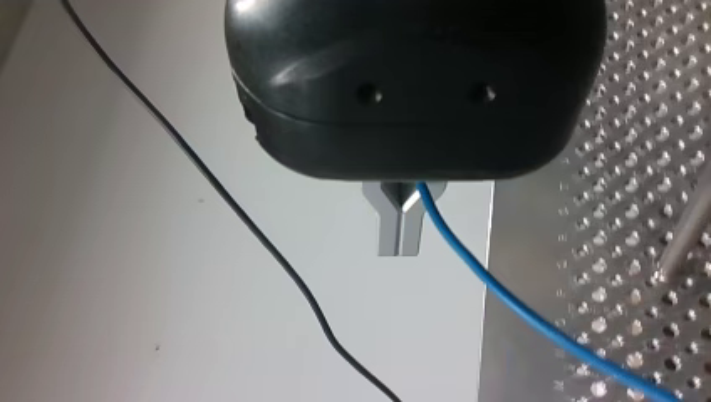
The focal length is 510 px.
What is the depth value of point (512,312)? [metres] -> 0.351 metres.
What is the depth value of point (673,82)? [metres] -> 0.372 metres.
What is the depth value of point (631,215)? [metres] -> 0.347 metres.
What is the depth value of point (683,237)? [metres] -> 0.266 metres.
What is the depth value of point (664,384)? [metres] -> 0.303 metres.
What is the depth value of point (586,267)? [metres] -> 0.345 metres.
